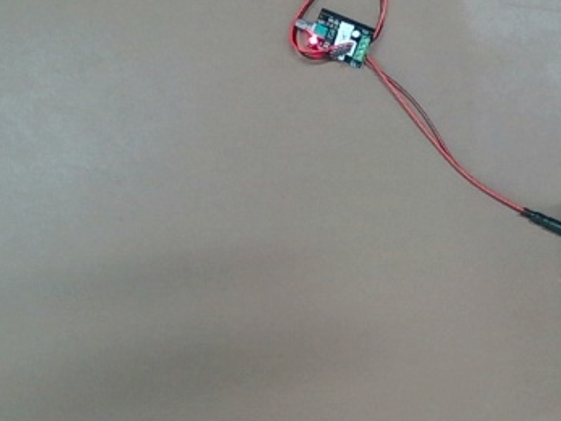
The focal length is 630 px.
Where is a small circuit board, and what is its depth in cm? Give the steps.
Position in the image: (346, 36)
Endpoints: (312, 26), (367, 49)
Span in the image = sqrt((367 - 312)^2 + (49 - 26)^2) = 60 px
Physical span: about 5.0 cm
Depth = focal length * physical span / span in the image = 630 * 5.0 / 60 = 52.5 cm
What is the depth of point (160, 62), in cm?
54.3
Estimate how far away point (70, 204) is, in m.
0.560
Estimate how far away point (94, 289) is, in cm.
56.8
